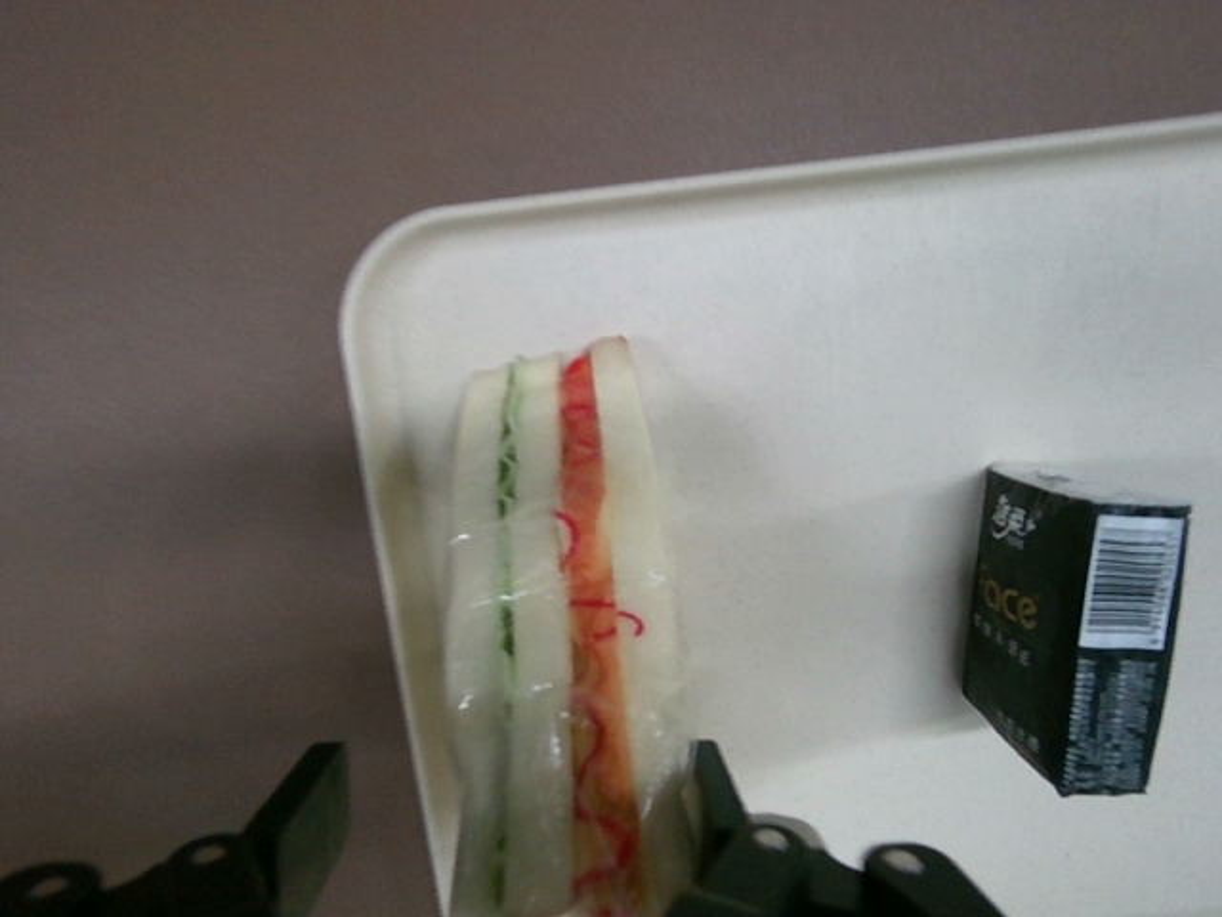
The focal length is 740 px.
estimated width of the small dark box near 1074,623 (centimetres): 5.4
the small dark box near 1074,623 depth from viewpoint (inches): 7.1
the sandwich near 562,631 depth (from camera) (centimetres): 16.0
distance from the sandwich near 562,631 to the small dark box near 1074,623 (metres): 0.126
